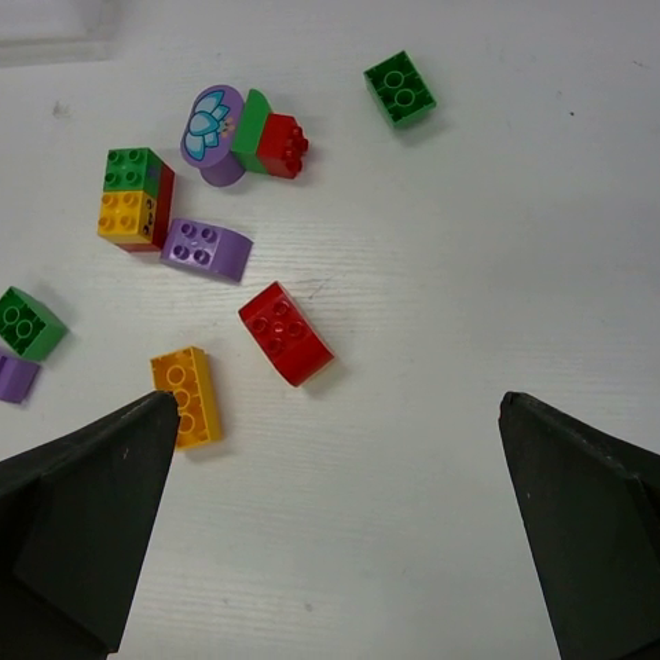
[request] If the arm carries something sideways from the orange-yellow brick located at (182, 374) to the green brick located at (399, 90), which direction does it move across the picture, left or right?
[reply] right
[request] Putting the green brick located at (399, 90) and the orange-yellow brick located at (182, 374) in a lunchbox without changing their sideways order in the image, on which side does the orange-yellow brick located at (182, 374) end up: left or right?
[reply] left
